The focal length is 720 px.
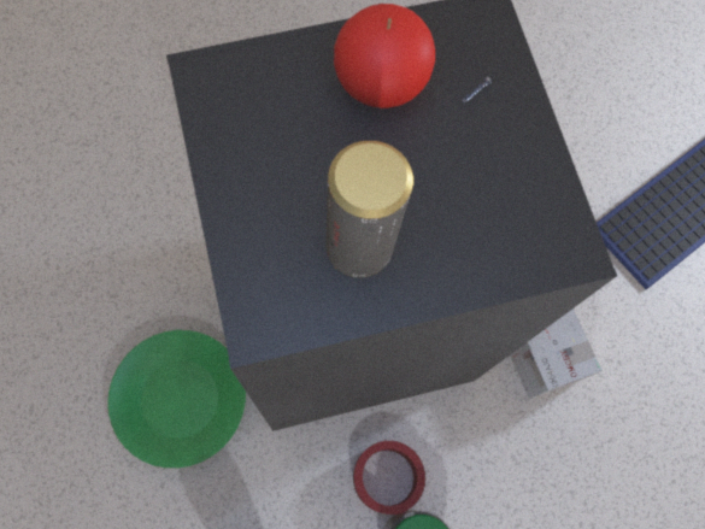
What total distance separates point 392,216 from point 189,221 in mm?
761

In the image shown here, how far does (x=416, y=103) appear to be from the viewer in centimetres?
61.9

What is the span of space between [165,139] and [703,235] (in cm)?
88.4

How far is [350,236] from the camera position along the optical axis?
483 mm

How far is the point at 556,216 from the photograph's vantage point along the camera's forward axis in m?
0.59

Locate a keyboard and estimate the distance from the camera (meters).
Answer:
(683, 206), 1.188 meters

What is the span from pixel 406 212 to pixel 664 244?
730mm

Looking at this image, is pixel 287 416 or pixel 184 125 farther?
pixel 287 416

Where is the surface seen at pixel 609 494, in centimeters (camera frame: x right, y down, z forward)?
(37.0, 33.2, 105.8)

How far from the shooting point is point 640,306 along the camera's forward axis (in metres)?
1.15

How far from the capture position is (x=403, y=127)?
2.006 ft

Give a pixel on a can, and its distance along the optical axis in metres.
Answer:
(365, 206), 0.443 metres

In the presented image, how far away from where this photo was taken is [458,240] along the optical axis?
58.3 cm

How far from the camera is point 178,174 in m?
1.18

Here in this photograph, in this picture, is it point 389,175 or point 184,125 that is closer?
point 389,175

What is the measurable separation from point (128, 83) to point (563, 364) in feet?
2.75

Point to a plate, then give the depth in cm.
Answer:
(175, 399), 106.5 cm

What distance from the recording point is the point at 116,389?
41.29 inches

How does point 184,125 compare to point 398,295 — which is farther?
point 184,125

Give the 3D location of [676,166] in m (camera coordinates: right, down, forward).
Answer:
(0.532, -0.161, 1.210)
